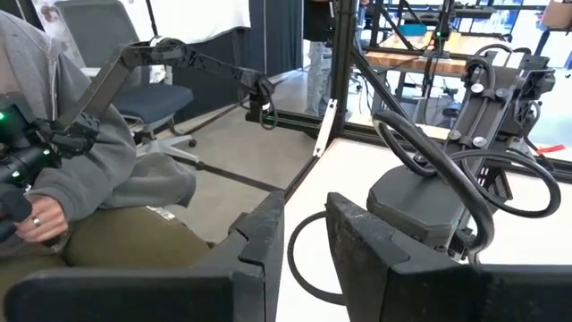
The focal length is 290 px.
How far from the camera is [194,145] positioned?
2545 millimetres

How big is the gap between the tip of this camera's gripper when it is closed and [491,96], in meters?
0.295

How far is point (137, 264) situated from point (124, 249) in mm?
40

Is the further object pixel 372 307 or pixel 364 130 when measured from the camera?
pixel 364 130

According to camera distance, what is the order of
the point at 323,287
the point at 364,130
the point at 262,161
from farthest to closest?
the point at 262,161 → the point at 364,130 → the point at 323,287

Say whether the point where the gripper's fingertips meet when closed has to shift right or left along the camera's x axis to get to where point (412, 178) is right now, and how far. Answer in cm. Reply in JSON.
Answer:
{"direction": "right", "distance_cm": 8.5}

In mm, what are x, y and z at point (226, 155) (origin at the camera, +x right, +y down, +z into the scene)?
(-478, -36, 2407)

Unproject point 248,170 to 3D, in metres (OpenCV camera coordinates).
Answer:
(-0.269, 0.081, 2.203)

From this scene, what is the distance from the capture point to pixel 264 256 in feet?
0.207

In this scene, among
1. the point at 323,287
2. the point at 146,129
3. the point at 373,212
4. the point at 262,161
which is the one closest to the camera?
the point at 373,212

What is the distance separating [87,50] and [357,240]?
2.248 m

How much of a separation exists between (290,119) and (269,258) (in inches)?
31.39

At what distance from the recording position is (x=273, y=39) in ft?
11.777

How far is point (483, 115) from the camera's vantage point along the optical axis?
302 mm

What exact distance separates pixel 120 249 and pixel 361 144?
58.6 centimetres

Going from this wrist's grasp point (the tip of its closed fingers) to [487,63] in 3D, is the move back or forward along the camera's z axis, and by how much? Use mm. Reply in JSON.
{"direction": "forward", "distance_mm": 208}

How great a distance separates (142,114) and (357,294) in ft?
6.539

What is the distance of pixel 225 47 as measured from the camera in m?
3.114

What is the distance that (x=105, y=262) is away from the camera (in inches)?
21.52

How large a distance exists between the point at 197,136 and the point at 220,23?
1185 mm

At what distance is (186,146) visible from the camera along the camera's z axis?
2539 millimetres

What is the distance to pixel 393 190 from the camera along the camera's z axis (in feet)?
0.673

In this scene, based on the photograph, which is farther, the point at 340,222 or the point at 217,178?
the point at 217,178

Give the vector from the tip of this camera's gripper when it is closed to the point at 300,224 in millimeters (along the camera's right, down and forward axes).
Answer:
(15, 85, 363)

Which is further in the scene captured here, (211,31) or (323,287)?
(211,31)

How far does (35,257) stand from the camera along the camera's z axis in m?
0.527

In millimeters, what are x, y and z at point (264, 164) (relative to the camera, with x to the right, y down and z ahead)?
(-160, 35, 2280)
